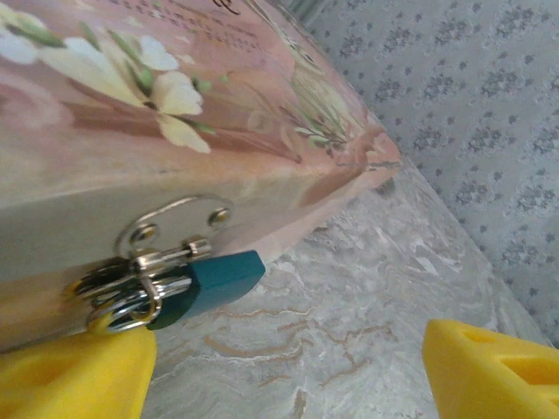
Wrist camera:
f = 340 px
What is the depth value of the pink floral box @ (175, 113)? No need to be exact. roughly 6 centimetres
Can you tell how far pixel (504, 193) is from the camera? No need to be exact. roughly 53 centimetres
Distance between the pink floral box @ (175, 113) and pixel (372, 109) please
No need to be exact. roughly 63 centimetres
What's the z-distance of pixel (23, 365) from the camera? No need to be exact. roughly 7 centimetres
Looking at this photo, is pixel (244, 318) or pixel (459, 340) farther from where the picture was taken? pixel (244, 318)
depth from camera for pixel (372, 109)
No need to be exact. roughly 64 centimetres
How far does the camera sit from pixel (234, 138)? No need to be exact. roughly 7 centimetres
